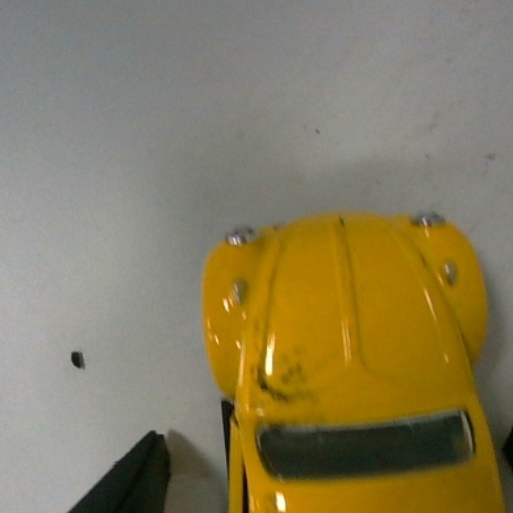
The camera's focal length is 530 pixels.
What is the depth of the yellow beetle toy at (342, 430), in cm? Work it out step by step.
Real size ≈ 4.0 cm
Edge pixels: (226, 442), (484, 416)
Size in the image = sqrt((484 - 226)^2 + (442 - 416)^2) = 259 px
Depth = focal length * real size / size in the image = 530 * 4.0 / 259 = 8.2 cm
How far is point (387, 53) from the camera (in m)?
0.105
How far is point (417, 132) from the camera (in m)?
0.103
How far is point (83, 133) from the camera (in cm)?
10.6
